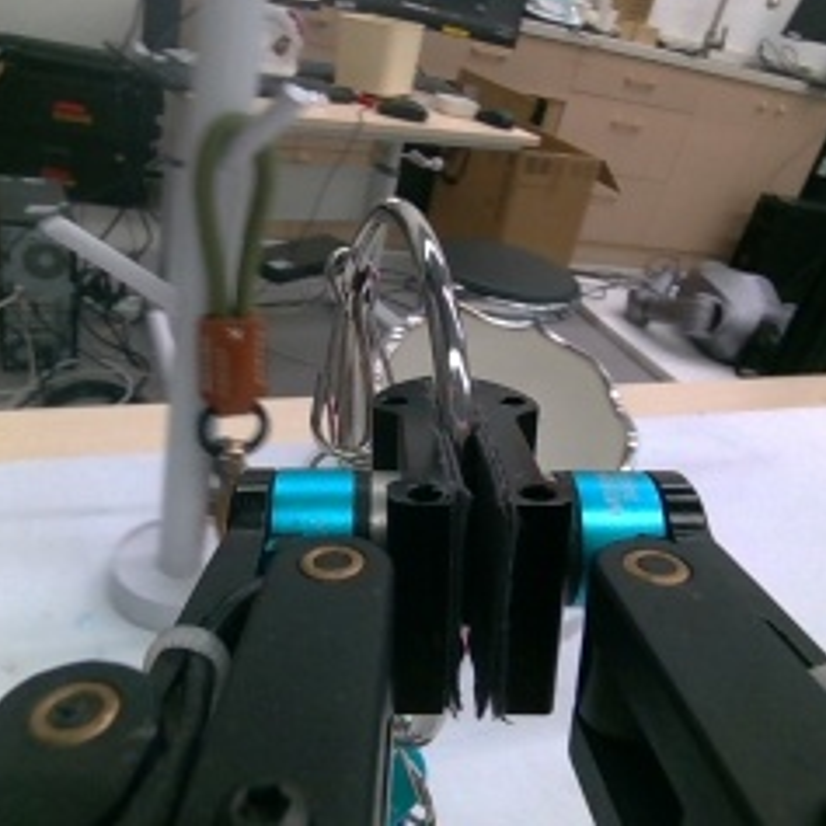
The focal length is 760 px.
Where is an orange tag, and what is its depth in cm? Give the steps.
Location: (231, 336)
Edge pixels: (233, 318), (233, 413)
Size in pixels = 413 - 318 = 95 px
True size ≈ 3.4 cm
Depth = focal length · true size / size in pixels = 760 · 3.4 / 95 = 27.2 cm
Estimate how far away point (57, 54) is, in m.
2.406
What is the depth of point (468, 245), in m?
1.545
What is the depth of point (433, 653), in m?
0.085
